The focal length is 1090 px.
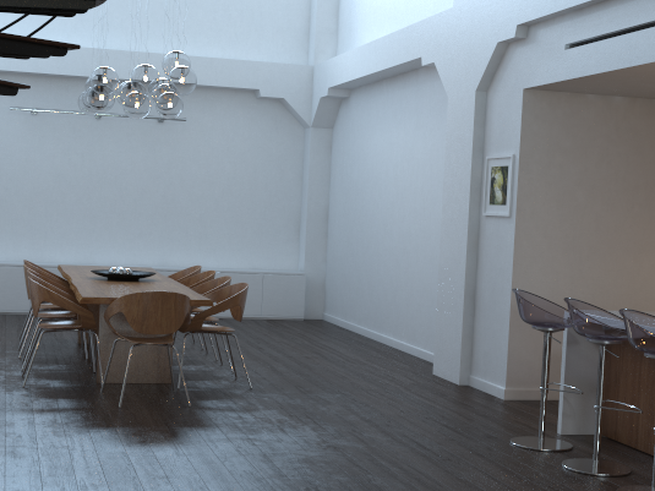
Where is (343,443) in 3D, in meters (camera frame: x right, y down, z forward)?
(0.10, 1.25, 6.83)

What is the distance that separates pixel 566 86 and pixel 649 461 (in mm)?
3060

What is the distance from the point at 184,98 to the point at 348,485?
362 inches

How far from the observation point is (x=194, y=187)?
46.8 ft

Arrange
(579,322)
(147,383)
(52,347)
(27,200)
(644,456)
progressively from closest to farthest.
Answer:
(579,322)
(644,456)
(147,383)
(52,347)
(27,200)

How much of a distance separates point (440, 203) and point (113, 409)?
4488 mm

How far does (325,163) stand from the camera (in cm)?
1444

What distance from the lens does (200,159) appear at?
14.3 meters

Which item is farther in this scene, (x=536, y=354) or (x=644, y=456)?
(x=536, y=354)

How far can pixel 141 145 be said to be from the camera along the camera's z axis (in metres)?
14.0

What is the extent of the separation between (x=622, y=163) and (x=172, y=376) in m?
4.05

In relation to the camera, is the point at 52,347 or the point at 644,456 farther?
the point at 52,347

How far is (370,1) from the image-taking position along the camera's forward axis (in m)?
13.2

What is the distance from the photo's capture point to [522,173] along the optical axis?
28.8 feet

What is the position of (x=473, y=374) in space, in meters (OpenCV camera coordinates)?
(1.26, 1.11, 9.44)

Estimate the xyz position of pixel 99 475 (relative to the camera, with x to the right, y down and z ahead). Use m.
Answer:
(-1.21, 1.22, 5.70)

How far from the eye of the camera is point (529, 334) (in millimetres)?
8876

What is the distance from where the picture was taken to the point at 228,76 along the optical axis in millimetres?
14024

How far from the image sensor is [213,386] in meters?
8.73

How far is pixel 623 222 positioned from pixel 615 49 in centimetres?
202

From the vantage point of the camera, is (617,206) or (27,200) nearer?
(617,206)

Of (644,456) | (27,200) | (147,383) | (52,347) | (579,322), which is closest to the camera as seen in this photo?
(579,322)

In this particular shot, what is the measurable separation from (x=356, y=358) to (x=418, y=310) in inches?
34.9
